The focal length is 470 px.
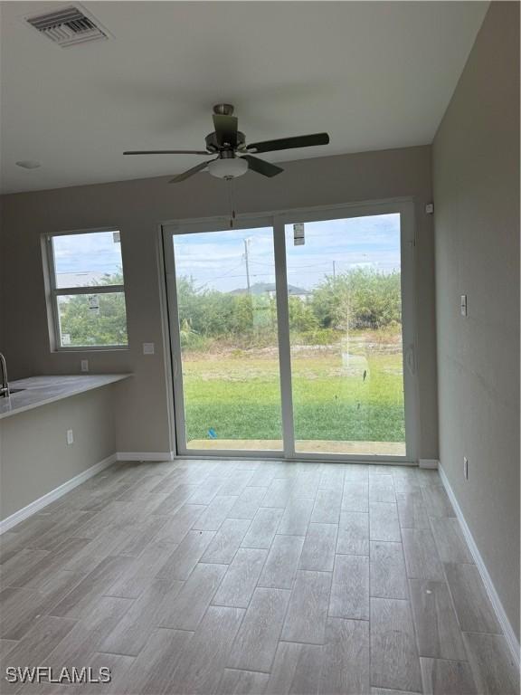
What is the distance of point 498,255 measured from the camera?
203 cm

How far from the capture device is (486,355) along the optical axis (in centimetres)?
230

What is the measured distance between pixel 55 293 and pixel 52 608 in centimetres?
327

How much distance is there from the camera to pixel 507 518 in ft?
6.64

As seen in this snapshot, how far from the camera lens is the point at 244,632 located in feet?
7.20

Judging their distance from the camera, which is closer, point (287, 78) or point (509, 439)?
point (509, 439)

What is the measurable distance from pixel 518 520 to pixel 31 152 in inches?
155

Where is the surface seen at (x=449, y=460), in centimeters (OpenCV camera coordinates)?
(143, 85, 354)

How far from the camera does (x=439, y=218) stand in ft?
12.0

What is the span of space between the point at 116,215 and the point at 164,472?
255cm

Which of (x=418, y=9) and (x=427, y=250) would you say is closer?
(x=418, y=9)

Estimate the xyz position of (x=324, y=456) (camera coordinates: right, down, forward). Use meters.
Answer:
(0.61, 1.04, 4.46)

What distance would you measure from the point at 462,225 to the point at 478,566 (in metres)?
1.94

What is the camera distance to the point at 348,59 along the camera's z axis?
2.44 meters

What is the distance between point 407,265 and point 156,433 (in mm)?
2923

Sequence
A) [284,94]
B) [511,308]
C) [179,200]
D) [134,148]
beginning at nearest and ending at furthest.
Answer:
1. [511,308]
2. [284,94]
3. [134,148]
4. [179,200]

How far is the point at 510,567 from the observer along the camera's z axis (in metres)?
1.99

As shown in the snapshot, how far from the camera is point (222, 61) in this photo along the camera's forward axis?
238 cm

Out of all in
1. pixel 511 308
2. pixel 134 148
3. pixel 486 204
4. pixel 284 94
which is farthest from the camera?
pixel 134 148

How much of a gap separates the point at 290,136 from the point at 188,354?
7.40 feet

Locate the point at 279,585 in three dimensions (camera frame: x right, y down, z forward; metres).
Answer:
(0.11, 1.30, 2.54)

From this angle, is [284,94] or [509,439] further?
[284,94]

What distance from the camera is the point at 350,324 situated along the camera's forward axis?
4293 millimetres
